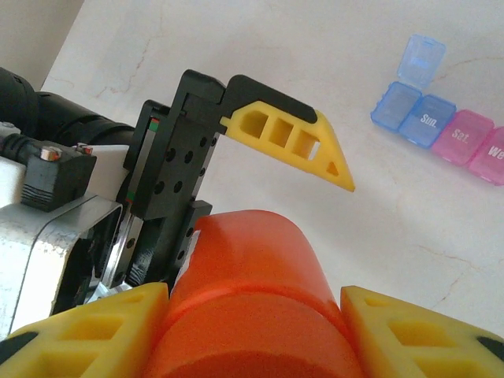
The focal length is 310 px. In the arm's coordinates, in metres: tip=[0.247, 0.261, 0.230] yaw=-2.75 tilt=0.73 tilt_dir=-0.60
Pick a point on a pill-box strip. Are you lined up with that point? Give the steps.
Pill-box strip: pixel (441, 126)
Where the gripper would land if lowered vertically: (254, 299)
Gap right in the picture ≈ 0.074 m
Gap up in the picture ≈ 0.104 m
Picture right, in the arm's axes = (cos(yaw), sin(yaw)) = (cos(-2.75), sin(-2.75)) = (-0.924, -0.382)
Picture up, in the arm's axes = (-sin(yaw), cos(yaw)) = (0.382, -0.924)
Move = gap right · picture right + gap up · picture up = 0.074 · (-0.924, -0.382) + 0.104 · (0.382, -0.924) = (-0.029, -0.124) m
New position = tip + move = (0.247, 0.261) + (-0.029, -0.124) = (0.218, 0.137) m
Distance to move = √((-0.029)² + (-0.124)²) = 0.127 m
Lined up (within 0.02 m)? 0.127 ≥ 0.02, so no
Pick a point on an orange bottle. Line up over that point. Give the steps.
Orange bottle: pixel (252, 291)
Where the gripper would land if lowered vertically: (254, 299)
Gap right in the picture ≈ 0.009 m
Gap up in the picture ≈ 0.007 m
Picture right, in the arm's axes = (cos(yaw), sin(yaw)) = (cos(-2.75), sin(-2.75)) = (-0.924, -0.382)
Picture up, in the arm's axes = (-sin(yaw), cos(yaw)) = (0.382, -0.924)
Move = gap right · picture right + gap up · picture up = 0.009 · (-0.924, -0.382) + 0.007 · (0.382, -0.924) = (-0.006, -0.010) m
New position = tip + move = (0.247, 0.261) + (-0.006, -0.010) = (0.241, 0.251) m
Distance to move = √((-0.006)² + (-0.010)²) = 0.012 m
Lined up to begin with (within 0.02 m)? 0.012 < 0.02, so yes
